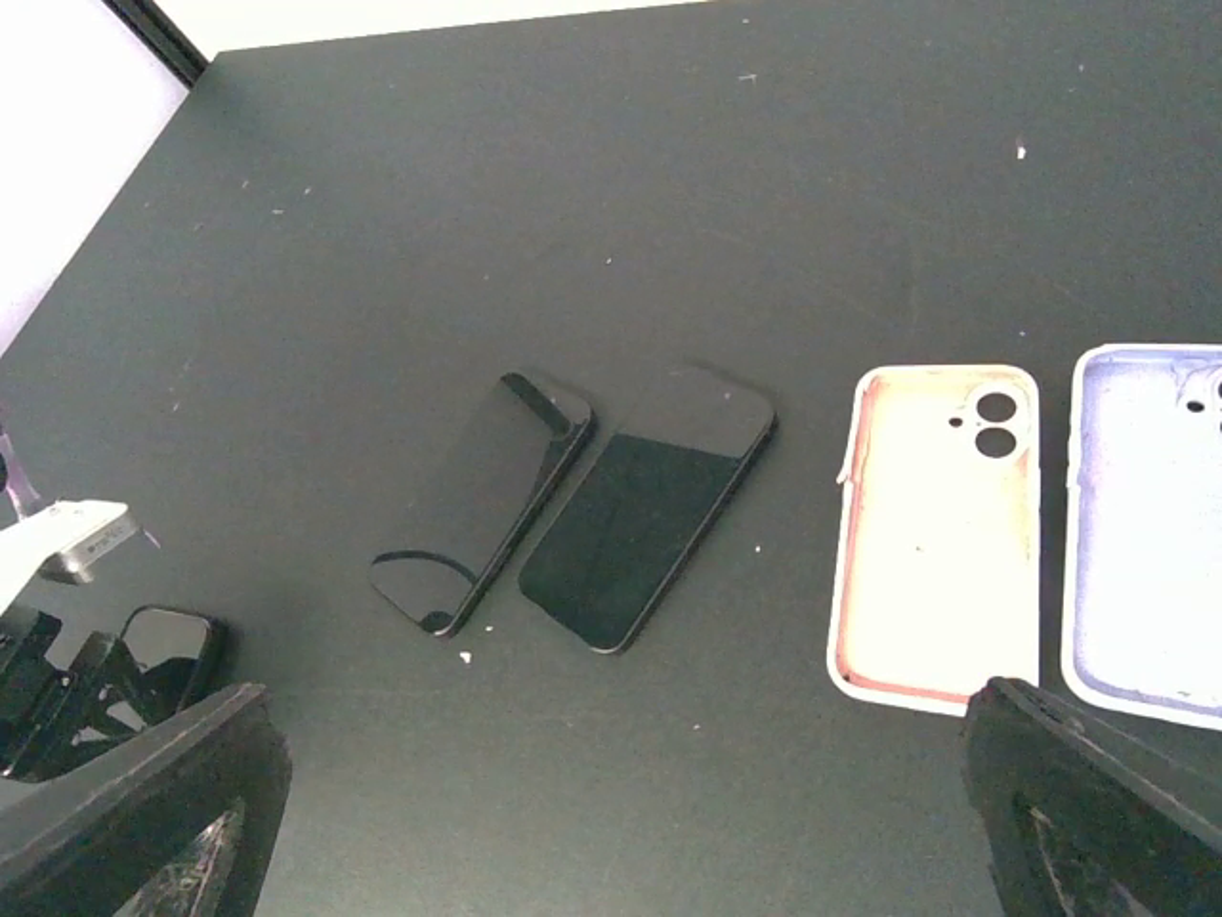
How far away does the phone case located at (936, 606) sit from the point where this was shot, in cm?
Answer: 30.3 centimetres.
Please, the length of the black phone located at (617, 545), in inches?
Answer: 5.8 inches.
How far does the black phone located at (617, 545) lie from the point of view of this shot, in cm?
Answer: 36.4 centimetres.
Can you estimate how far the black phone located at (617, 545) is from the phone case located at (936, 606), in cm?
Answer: 14.4 centimetres.
